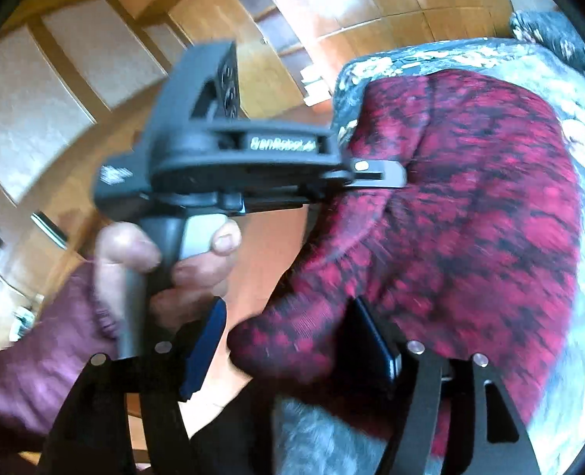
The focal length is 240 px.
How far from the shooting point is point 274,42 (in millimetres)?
1748

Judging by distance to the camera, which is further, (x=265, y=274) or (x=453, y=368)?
(x=265, y=274)

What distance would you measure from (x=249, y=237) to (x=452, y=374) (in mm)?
1357

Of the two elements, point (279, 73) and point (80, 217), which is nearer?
point (80, 217)

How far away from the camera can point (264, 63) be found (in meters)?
2.071

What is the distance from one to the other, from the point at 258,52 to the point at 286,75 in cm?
42.4

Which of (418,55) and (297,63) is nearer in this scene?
(418,55)

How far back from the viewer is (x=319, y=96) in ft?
6.454

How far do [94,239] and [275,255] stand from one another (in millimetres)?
1128

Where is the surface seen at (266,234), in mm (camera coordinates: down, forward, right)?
(-15, 1318, -144)

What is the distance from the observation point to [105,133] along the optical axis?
4.094ft

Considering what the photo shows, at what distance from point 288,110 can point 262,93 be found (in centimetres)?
38.1

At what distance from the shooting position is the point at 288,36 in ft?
5.273

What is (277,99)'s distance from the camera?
7.979ft

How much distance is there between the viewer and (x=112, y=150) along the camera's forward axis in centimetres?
128.9

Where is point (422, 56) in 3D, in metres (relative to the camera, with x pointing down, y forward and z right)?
(-0.628, 0.560, 0.454)

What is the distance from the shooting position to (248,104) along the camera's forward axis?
2.551m
